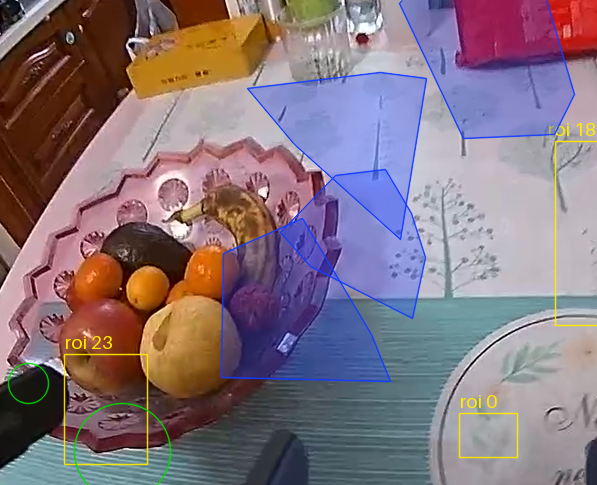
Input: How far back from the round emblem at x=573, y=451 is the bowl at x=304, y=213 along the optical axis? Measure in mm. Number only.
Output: 126
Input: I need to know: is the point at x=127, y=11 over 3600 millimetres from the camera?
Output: no
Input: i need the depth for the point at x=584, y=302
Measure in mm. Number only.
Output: 346
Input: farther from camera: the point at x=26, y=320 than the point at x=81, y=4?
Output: no
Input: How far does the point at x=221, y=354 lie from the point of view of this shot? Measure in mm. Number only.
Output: 336
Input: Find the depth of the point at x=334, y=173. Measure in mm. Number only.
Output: 509
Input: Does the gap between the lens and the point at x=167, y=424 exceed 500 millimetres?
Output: no
